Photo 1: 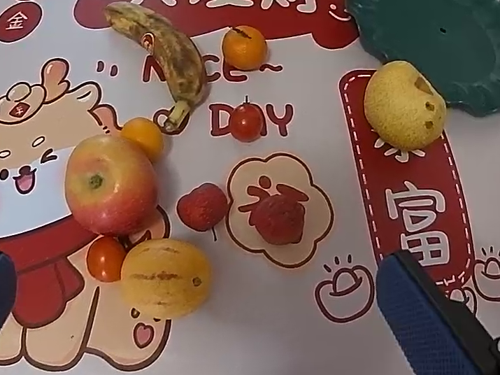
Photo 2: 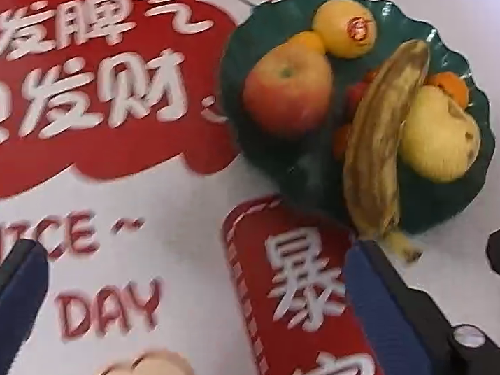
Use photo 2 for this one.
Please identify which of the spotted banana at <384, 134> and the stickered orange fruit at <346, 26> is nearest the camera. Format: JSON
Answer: {"answer": "spotted banana"}
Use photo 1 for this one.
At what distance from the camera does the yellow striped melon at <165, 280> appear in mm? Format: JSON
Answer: {"answer_mm": 233}
